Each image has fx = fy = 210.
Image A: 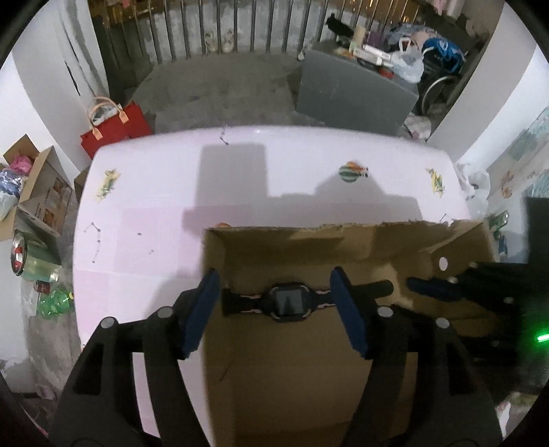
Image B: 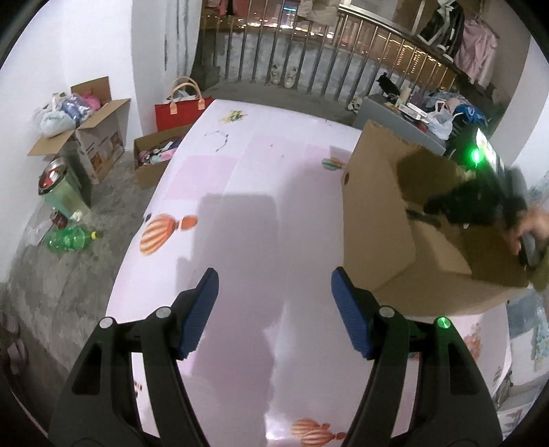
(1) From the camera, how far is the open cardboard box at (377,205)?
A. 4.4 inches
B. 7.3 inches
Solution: B. 7.3 inches
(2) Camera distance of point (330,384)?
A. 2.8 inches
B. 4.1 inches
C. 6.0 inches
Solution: C. 6.0 inches
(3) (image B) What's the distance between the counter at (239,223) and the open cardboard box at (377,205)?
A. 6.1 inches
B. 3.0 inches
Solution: A. 6.1 inches
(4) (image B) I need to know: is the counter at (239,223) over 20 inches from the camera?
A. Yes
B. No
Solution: B. No
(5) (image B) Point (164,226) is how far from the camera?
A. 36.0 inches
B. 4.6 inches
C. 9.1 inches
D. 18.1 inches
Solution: C. 9.1 inches
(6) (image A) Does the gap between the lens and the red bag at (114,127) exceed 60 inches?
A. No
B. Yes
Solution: A. No
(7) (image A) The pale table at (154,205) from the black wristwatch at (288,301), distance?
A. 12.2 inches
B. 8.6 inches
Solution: B. 8.6 inches
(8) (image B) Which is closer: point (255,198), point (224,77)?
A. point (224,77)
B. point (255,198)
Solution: B. point (255,198)
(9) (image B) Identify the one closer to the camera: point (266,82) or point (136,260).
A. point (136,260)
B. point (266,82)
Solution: A. point (136,260)
